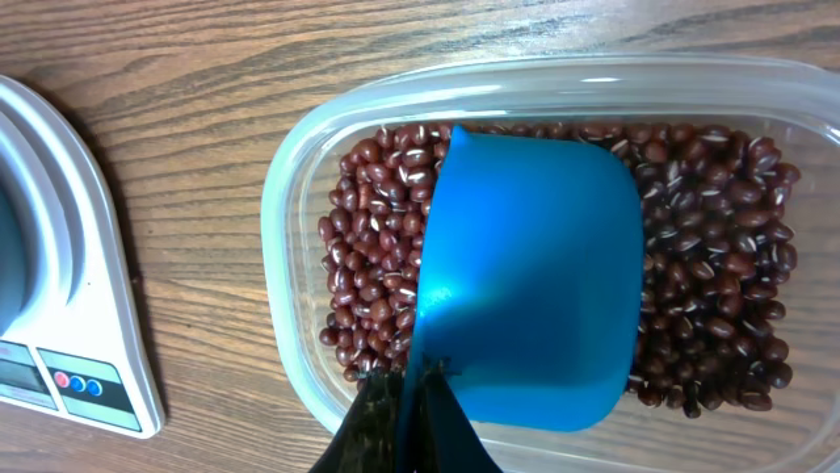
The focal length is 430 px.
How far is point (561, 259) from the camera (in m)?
0.094
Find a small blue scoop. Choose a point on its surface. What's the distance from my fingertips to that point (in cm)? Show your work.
Where the fingertips would meet: at (415, 391), depth ~ 9.5 cm
Small blue scoop: at (529, 297), depth ~ 9.3 cm
Ahead = object depth - fingertip depth = 9.3 - 9.5 = -0.2 cm
Right of the fingertips ~ 2.5 cm
Down from the fingertips ~ -2.1 cm
Distance = sqrt(ahead**2 + right**2 + down**2) = sqrt((-0.2)**2 + 2.5**2 + (-2.1)**2) = 3.3 cm
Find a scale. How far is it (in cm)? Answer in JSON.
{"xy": [74, 363], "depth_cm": 25.9}
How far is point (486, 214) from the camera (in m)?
0.095
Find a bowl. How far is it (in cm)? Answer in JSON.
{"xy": [736, 435], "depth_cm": 17.2}
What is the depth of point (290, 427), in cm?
24.6
